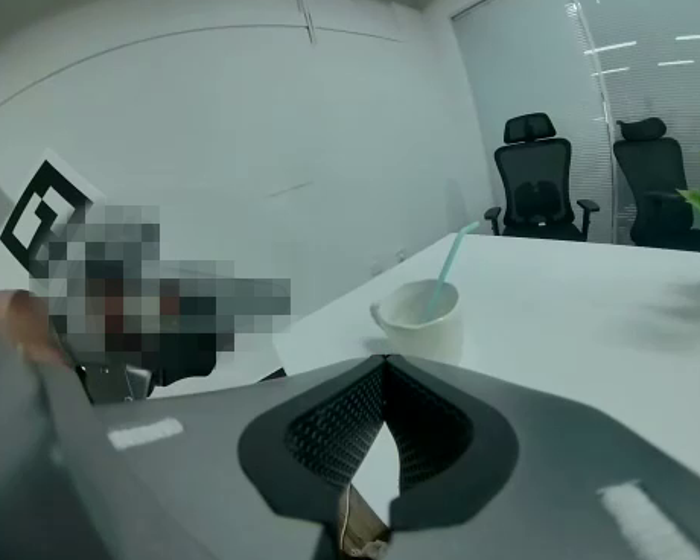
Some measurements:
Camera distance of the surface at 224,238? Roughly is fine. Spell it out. one hundred seventeen centimetres
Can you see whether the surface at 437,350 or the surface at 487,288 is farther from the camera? the surface at 487,288
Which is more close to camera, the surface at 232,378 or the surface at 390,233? the surface at 232,378
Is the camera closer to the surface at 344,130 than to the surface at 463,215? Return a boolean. true
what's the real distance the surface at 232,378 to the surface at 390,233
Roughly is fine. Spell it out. one hundred forty centimetres
